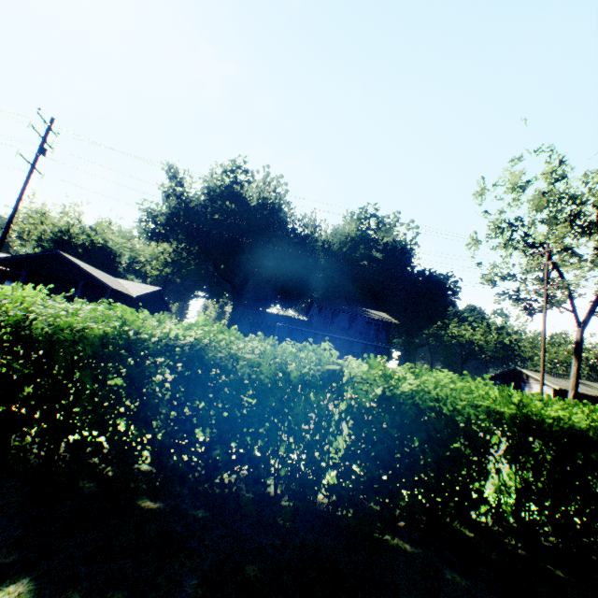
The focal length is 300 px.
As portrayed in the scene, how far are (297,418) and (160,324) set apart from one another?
1.72m

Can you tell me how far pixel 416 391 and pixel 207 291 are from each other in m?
68.7

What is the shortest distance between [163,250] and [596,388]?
74.8 m

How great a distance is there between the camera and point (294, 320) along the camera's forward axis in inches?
1676

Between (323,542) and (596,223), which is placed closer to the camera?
(323,542)

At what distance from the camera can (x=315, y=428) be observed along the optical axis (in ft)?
10.1

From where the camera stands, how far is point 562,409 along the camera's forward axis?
3475 mm

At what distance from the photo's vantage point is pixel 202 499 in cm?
295

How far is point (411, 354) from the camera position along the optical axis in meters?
79.6

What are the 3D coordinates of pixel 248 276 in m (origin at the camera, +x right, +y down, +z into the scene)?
(-9.45, -4.25, 55.50)

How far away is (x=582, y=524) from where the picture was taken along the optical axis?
301cm

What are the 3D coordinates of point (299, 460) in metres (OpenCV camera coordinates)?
(0.00, 1.60, 2.98)

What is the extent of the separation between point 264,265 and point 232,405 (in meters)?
50.3

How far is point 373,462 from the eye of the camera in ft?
9.88

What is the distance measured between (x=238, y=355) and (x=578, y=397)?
51.6 metres

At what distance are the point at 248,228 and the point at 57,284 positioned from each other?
87.9 feet

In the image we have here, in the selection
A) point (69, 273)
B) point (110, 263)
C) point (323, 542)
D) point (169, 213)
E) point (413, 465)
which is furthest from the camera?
point (110, 263)

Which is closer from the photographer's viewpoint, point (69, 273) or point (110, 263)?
point (69, 273)

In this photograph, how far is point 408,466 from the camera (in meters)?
3.00

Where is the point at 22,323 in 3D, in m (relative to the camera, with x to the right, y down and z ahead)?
(-2.78, 0.25, 3.01)

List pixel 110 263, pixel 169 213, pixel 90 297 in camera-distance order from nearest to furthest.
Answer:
pixel 90 297 → pixel 169 213 → pixel 110 263

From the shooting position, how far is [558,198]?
21797mm

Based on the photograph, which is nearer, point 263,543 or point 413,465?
point 263,543
